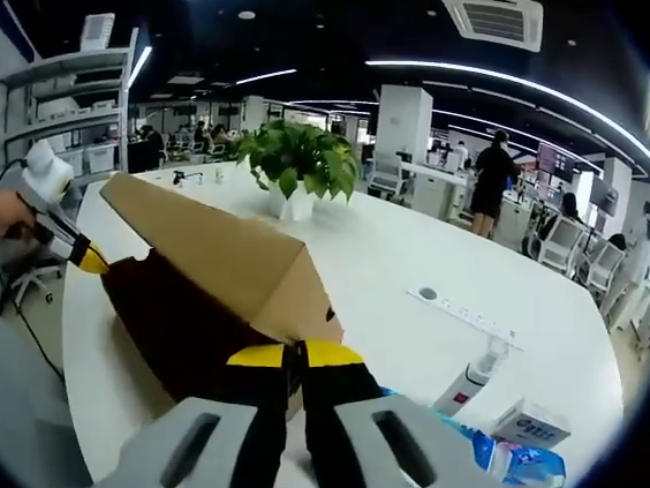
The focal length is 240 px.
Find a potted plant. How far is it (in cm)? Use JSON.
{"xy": [296, 163], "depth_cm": 61.3}
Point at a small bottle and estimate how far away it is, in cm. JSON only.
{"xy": [480, 377], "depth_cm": 15.0}
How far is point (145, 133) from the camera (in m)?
4.52
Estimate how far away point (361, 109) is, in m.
5.32
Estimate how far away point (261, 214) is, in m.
0.76
